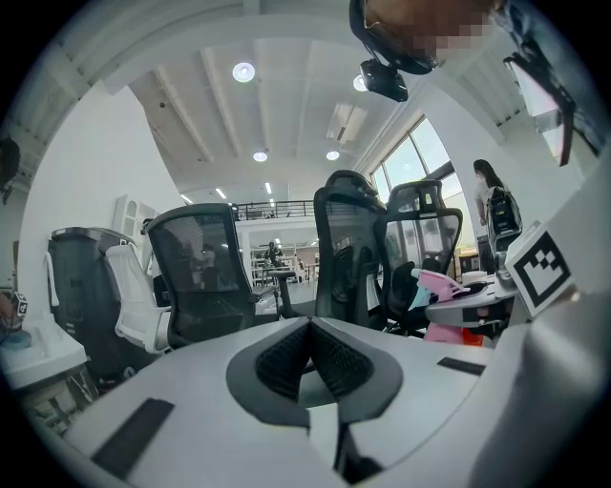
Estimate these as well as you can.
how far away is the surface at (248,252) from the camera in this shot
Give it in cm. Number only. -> 503.3
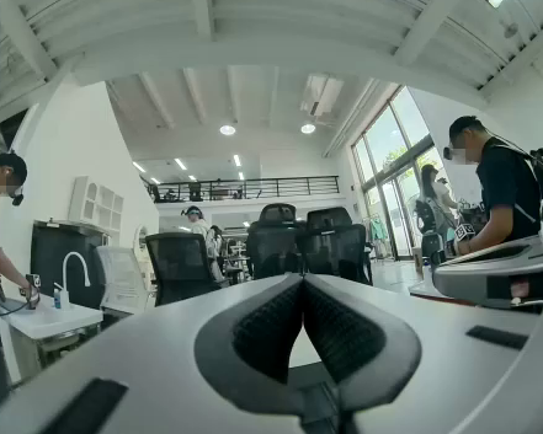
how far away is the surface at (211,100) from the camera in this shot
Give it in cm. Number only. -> 508.1
